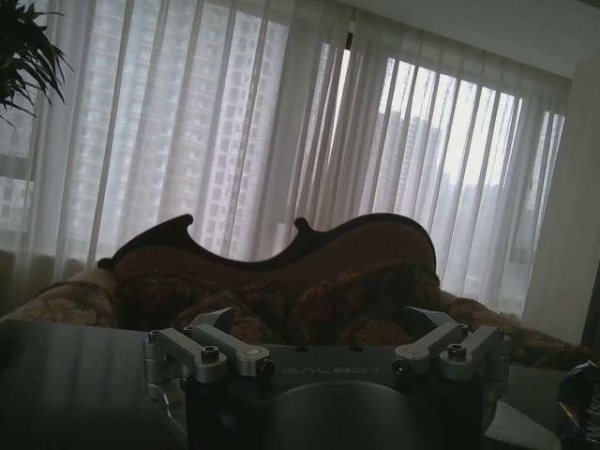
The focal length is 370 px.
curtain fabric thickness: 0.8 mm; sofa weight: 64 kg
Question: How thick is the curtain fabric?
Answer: The curtain fabric is 0.8 mm thick.

Question: How far away from the viewer does the spot at pixel (153, 71) sit?
Answer: 7 feet.

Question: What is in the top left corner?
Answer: It is a plant with long, narrow green leaves.

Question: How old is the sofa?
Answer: Can't tell from the photo.

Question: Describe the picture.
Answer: Behind a gripper and a dark tabletop, a floral sofa with a curved wooden back stands before sheer-curtained windows, with tall buildings outside.

Question: What distance separates the spot at pixel (153, 71) from the sofa at (282, 292)?
Answer: 5 feet.

